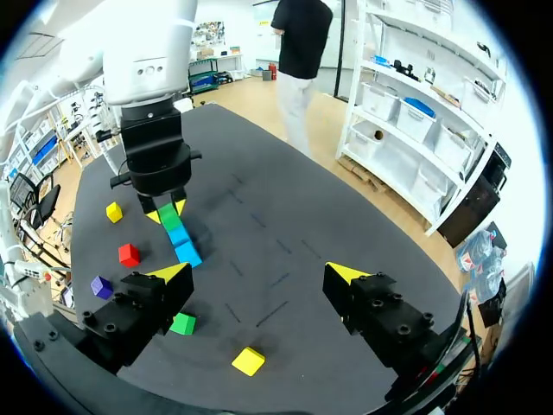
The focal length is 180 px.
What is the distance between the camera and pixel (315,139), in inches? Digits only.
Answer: 73
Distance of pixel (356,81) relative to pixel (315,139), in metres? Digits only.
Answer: 0.87
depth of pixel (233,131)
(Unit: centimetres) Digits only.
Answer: 55
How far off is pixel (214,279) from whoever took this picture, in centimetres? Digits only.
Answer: 26
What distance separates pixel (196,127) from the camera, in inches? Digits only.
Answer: 23
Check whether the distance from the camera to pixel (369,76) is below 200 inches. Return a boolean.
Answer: true
